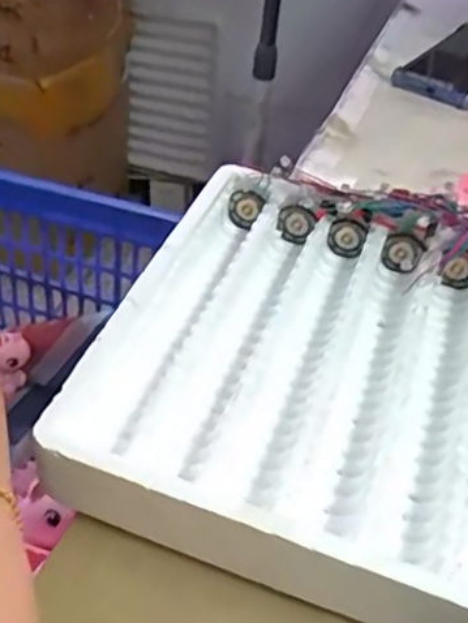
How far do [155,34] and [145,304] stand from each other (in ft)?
4.35

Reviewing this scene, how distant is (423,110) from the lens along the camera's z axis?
2.280 feet

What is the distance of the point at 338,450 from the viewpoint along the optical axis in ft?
1.16

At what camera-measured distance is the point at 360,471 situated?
1.091ft

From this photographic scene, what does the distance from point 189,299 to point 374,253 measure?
0.371 feet

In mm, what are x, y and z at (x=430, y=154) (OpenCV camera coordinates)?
(178, -142, 696)

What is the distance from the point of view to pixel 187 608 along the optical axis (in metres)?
0.29

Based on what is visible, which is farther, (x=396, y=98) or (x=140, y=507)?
(x=396, y=98)

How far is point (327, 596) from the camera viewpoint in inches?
11.28

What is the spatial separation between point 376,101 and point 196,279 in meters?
0.38

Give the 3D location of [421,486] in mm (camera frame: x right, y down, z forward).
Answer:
(84, 80, 337)

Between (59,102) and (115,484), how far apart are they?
1.16 m

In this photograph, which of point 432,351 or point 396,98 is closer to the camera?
point 432,351

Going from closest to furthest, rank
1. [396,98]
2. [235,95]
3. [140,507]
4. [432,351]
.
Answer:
[140,507] < [432,351] < [396,98] < [235,95]

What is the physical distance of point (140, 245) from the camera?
1.06 meters

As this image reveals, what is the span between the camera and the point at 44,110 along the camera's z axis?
1.34 m

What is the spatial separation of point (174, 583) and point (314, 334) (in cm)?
16.6

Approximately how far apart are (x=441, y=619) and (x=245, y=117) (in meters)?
1.43

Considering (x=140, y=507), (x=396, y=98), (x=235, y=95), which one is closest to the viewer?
(x=140, y=507)

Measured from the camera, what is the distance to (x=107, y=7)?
127.7cm

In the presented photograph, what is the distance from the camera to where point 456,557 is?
285mm

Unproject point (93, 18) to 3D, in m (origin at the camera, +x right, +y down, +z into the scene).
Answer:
(-0.244, -0.497, 1.266)
